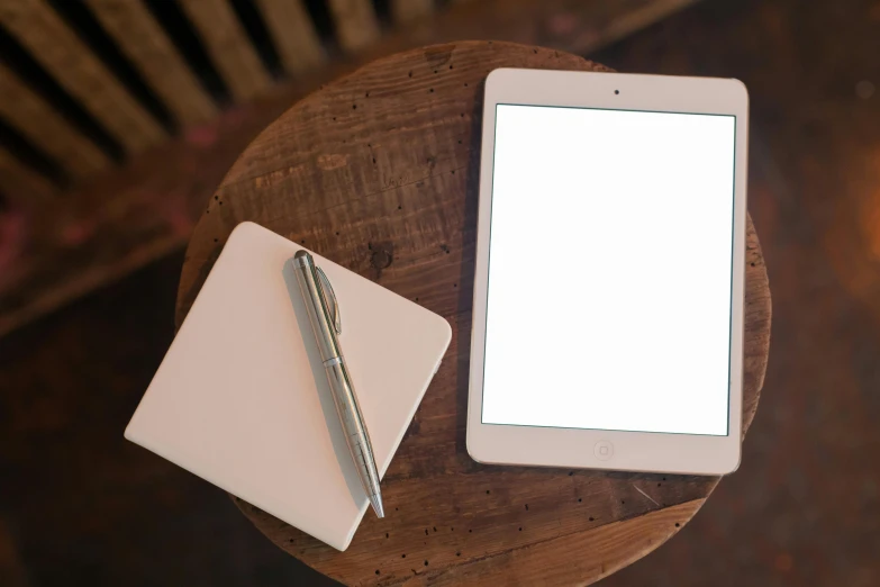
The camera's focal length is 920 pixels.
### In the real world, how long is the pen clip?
4 centimetres

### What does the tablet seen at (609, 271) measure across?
14 centimetres

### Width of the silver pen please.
1 centimetre

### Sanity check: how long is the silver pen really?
14 centimetres

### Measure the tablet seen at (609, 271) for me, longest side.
20 centimetres

